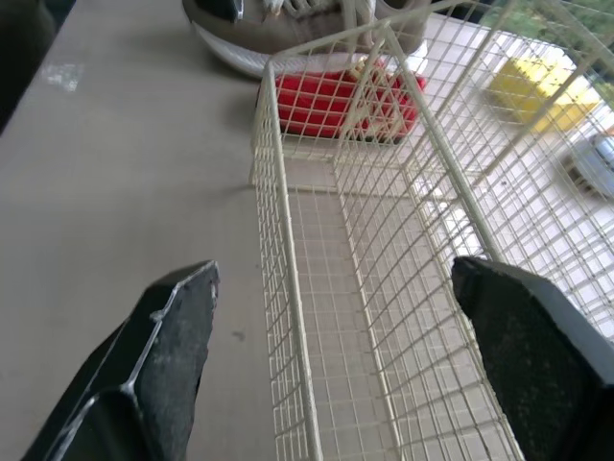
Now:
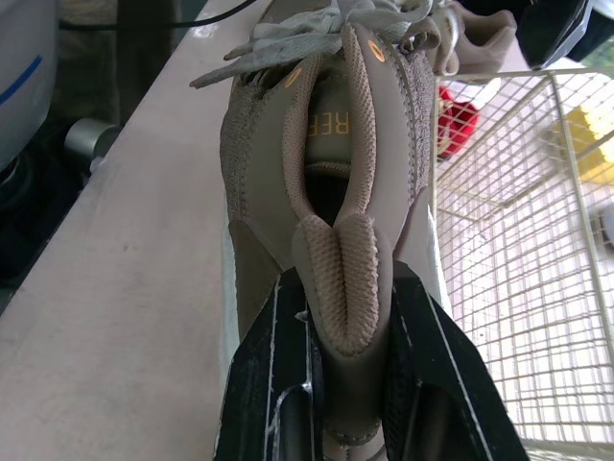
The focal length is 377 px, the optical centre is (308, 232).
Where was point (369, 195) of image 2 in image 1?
moved
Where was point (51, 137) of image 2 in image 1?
out of view
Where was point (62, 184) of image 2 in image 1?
out of view
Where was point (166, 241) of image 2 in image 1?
[46, 352]
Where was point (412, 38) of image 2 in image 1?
moved
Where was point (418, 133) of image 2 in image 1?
moved
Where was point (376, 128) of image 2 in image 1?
moved
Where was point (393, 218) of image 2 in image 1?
moved
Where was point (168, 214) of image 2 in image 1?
[42, 308]
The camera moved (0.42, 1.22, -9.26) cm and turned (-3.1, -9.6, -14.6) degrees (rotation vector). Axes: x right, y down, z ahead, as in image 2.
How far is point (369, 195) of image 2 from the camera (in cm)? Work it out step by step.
In image 1: it moved, so can't triangulate
Depth: about 8.7 cm
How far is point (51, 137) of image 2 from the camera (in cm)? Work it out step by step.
In image 1: out of view, so can't triangulate
Depth: about 34.1 cm
